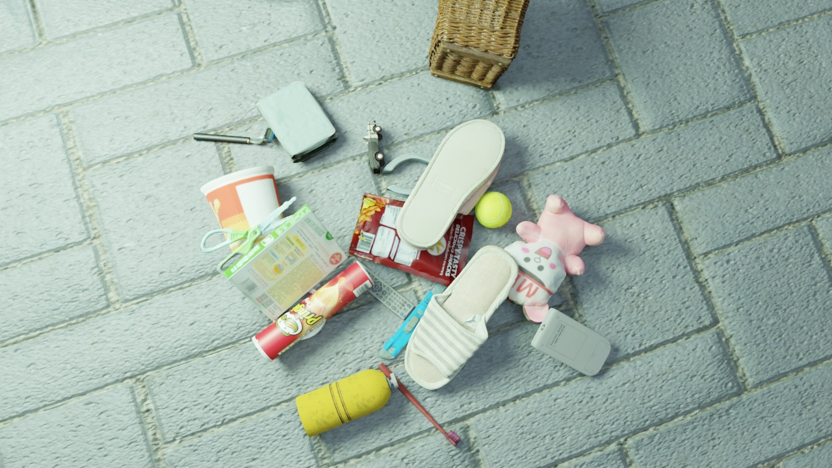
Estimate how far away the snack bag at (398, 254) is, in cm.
104.5
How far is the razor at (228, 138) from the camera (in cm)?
107.0
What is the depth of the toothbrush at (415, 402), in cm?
102.6
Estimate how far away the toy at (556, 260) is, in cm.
104.5
